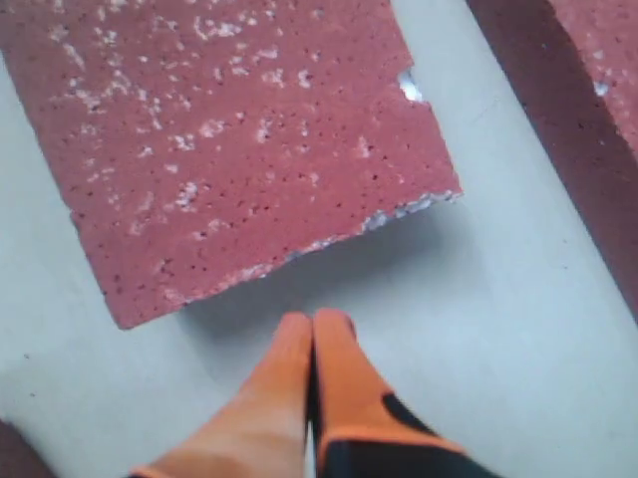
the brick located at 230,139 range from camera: 154mm
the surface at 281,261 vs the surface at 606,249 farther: the surface at 606,249
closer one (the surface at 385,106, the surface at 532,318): the surface at 385,106
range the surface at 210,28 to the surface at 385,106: 59mm
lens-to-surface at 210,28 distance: 154mm
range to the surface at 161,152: 154mm
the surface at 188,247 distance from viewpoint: 153mm
